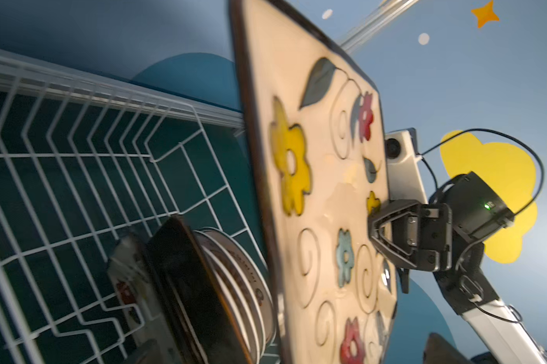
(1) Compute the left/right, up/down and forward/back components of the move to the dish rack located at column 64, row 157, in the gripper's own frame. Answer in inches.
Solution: left: 11.9 inches, down: 1.0 inches, forward: 11.1 inches
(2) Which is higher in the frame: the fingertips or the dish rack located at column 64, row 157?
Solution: the dish rack located at column 64, row 157
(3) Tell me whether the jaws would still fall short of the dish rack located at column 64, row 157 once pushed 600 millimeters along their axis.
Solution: no
